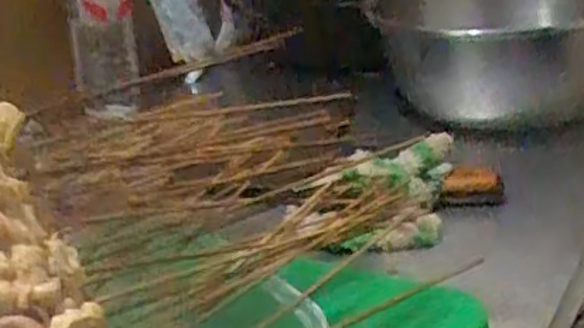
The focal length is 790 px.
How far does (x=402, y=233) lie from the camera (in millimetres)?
572

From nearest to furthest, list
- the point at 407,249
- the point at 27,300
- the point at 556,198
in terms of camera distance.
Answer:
1. the point at 27,300
2. the point at 407,249
3. the point at 556,198

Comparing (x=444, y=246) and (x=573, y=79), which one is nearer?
(x=444, y=246)

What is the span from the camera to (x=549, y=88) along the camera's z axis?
721mm

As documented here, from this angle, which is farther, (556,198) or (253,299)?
(556,198)

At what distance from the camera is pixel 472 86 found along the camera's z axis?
0.694m

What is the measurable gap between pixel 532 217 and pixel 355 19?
11.34 inches

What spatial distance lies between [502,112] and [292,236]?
28.0 centimetres

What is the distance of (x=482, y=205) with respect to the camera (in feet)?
2.027

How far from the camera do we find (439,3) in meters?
0.861

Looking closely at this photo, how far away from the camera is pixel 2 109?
1.264 feet

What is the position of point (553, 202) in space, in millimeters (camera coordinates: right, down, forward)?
(213, 32, 629)

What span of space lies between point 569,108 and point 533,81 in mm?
41

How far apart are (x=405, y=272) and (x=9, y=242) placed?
0.933ft

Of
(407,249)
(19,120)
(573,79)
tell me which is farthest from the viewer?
(573,79)

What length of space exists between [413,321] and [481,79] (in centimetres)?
30.9

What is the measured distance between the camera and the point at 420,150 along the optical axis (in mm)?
634

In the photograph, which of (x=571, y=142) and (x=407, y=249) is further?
(x=571, y=142)

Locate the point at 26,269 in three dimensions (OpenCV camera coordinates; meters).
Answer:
(-0.113, 0.045, 0.345)

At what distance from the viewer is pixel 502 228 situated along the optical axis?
608mm

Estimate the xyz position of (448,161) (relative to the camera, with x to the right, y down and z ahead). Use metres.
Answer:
(0.127, -0.002, 0.631)

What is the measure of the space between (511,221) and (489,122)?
0.468 ft

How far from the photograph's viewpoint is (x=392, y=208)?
58.9 centimetres
